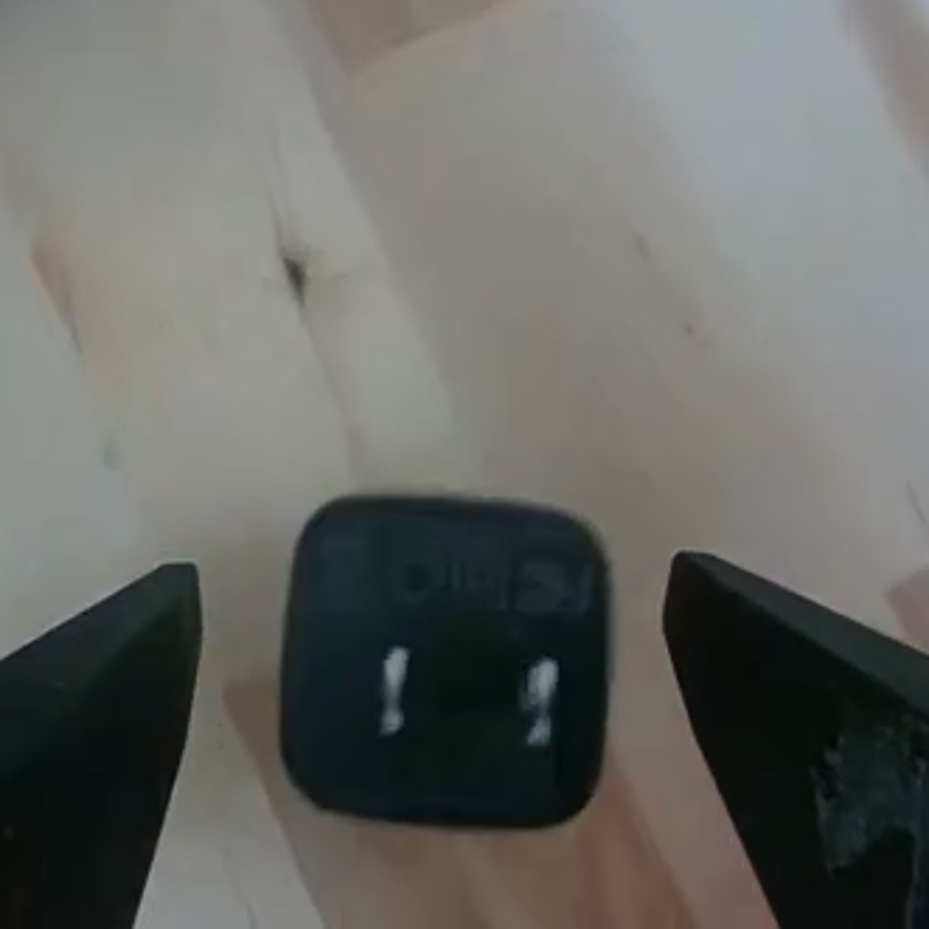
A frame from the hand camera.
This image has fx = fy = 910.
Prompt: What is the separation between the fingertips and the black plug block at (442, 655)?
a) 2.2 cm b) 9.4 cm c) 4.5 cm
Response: a) 2.2 cm

